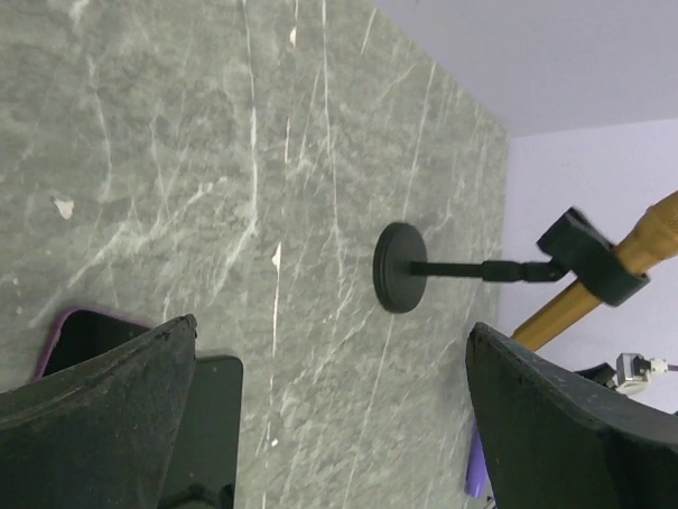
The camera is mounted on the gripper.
| forward reach from the gripper tips to the phone located at (197, 498) (centimetres) | 1.2 |
| the phone located at (197, 498) left-right offset from the jaws (centimetres; count right as positive) | -10.4 |
